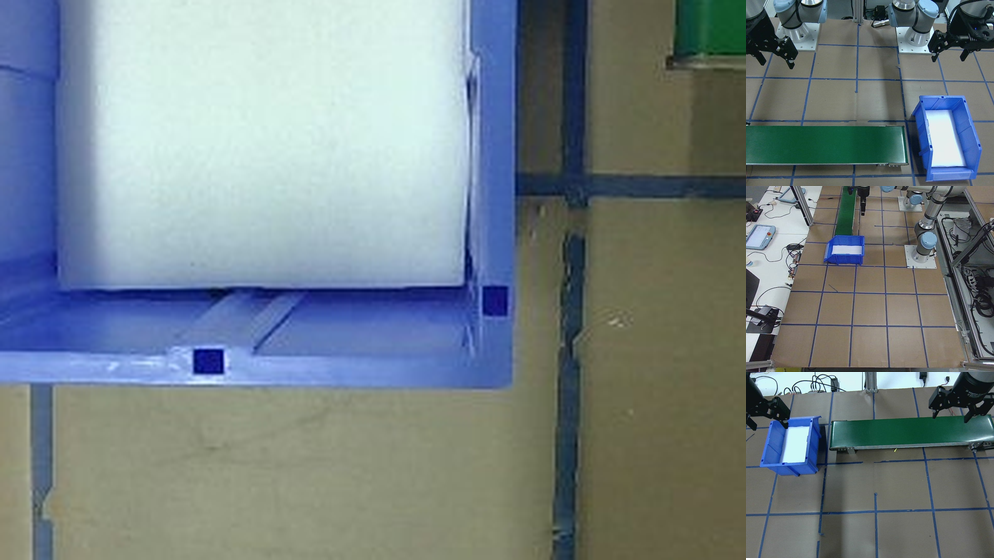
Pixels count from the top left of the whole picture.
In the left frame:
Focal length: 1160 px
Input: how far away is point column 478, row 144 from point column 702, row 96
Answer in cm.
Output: About 16.9 cm.
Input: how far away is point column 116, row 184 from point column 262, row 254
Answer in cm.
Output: About 6.8 cm.
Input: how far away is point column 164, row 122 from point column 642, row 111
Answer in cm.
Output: About 20.5 cm.
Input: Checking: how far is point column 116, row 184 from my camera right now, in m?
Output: 0.490 m.
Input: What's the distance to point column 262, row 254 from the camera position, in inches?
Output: Around 19.3 in.
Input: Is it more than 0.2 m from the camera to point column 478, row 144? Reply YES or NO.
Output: YES
